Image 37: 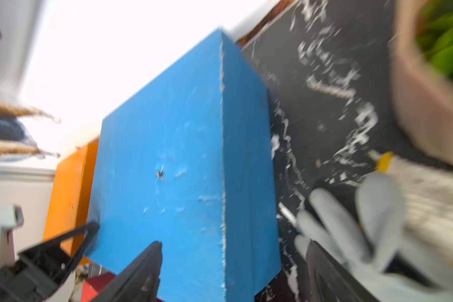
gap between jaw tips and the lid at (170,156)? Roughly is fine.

0.12 m

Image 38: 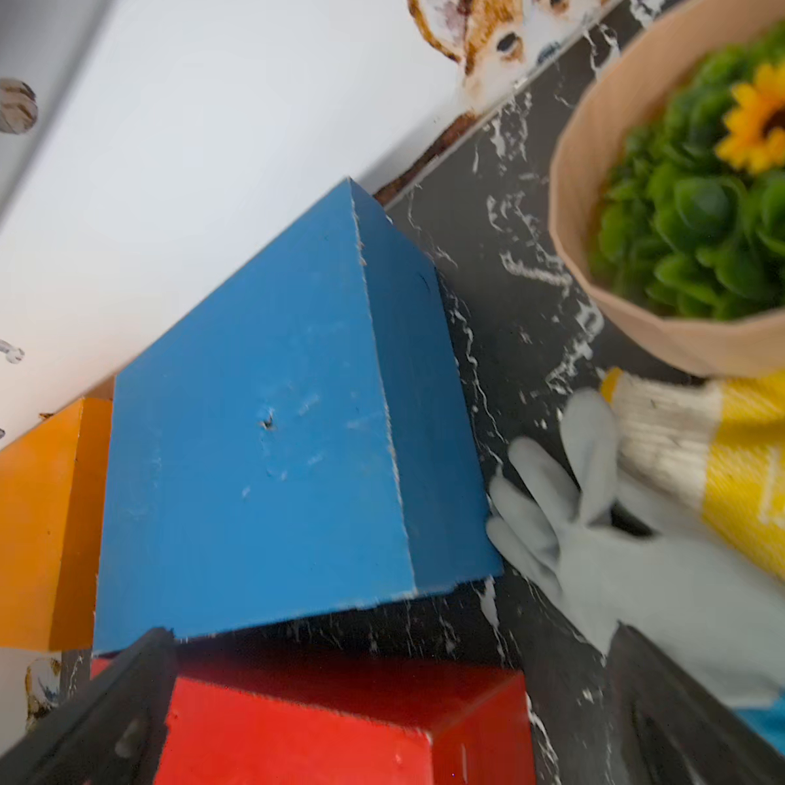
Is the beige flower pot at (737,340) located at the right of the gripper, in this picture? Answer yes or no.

yes

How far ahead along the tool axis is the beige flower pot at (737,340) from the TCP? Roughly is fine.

0.09 m

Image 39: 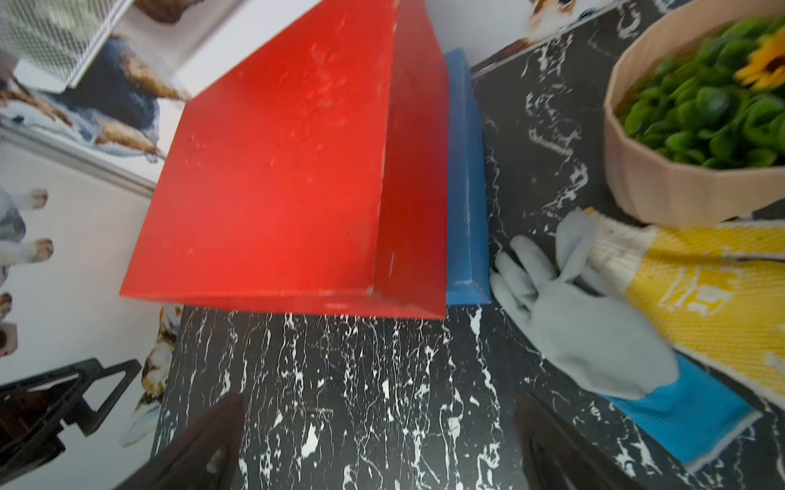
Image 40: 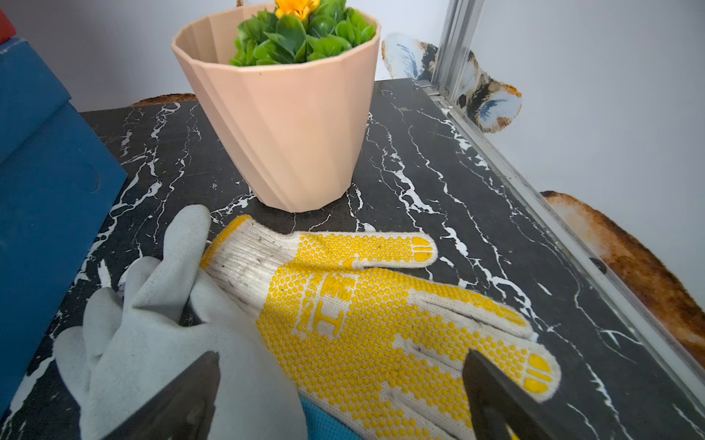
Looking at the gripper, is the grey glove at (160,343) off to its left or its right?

left

